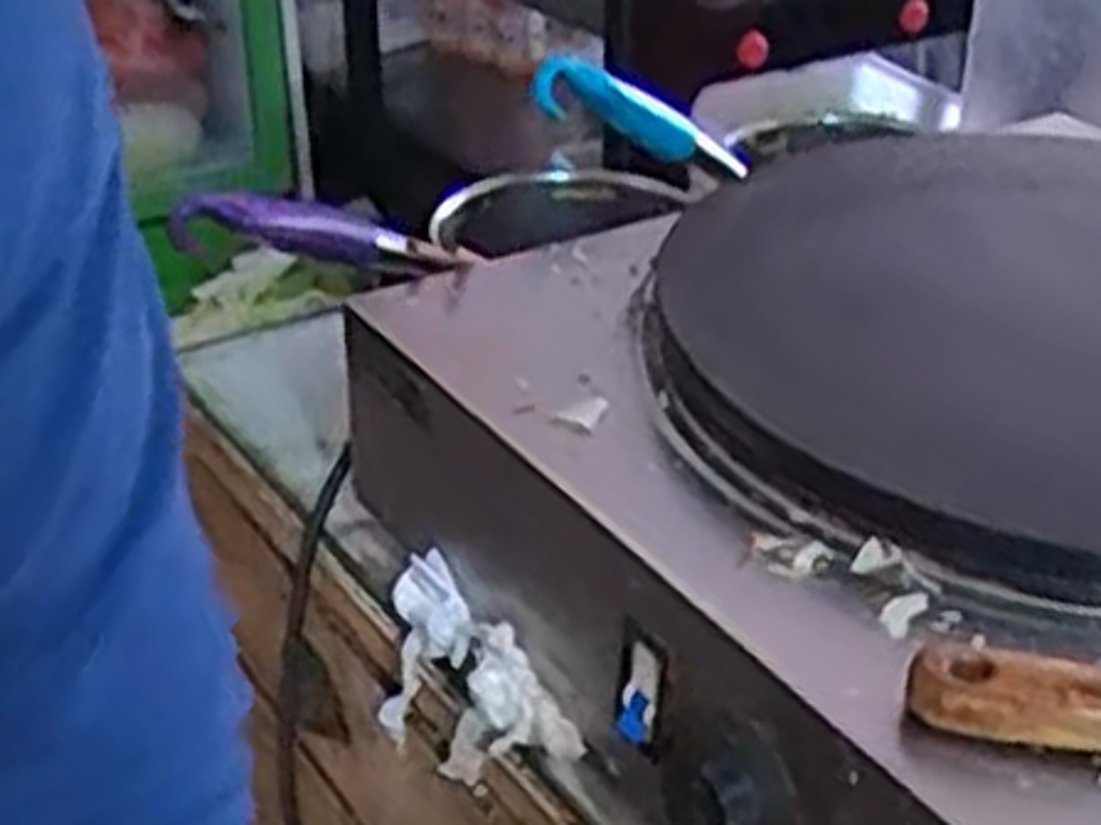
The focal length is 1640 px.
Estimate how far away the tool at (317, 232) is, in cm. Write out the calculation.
Edges: (169, 231), (466, 260)
Real size parallel to the image plane ≈ 14.5 cm
Size in the image = √((466 - 169)² + (260 - 231)²) = 298 px
Distance = focal length · real size / size in the image = 1640 · 14.5 / 298 = 79.8 cm
